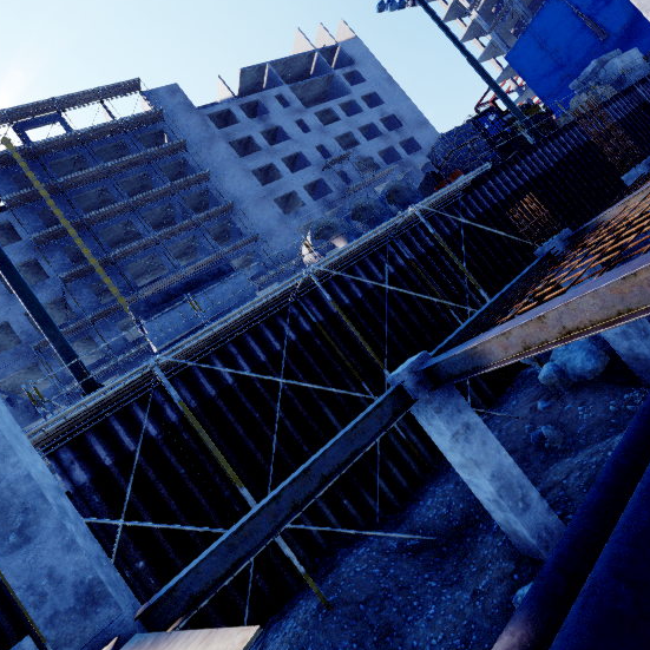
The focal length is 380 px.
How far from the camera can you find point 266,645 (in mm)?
7262

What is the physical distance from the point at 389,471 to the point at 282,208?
39.7m

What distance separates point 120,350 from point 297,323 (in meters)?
26.2

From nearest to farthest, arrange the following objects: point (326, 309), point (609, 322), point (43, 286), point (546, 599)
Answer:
point (609, 322) → point (546, 599) → point (326, 309) → point (43, 286)

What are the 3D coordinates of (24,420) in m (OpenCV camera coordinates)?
(-21.55, 6.90, 28.00)

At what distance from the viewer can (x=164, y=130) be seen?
39.7 m

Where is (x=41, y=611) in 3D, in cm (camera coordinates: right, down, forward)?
(-279, 284, 381)

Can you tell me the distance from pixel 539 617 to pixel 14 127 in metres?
47.8

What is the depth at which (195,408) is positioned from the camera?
8983mm

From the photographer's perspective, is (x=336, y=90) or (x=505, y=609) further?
(x=336, y=90)

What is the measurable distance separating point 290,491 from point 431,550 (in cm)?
437

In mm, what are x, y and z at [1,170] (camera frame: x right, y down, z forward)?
(-27516, -13158, 33743)

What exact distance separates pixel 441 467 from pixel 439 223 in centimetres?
818

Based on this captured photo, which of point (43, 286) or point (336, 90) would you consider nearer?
point (43, 286)

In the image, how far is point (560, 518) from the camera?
5943 mm

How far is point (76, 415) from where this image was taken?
25.0 ft

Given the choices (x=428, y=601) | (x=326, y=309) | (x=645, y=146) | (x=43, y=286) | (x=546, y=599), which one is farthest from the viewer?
(x=43, y=286)

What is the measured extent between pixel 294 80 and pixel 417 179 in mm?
22181

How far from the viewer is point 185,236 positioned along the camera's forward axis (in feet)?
119

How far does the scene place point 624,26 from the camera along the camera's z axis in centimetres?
3832

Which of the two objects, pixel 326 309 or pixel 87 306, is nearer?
pixel 326 309

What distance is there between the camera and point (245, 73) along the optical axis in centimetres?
4658

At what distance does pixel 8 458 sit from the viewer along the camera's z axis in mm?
4163
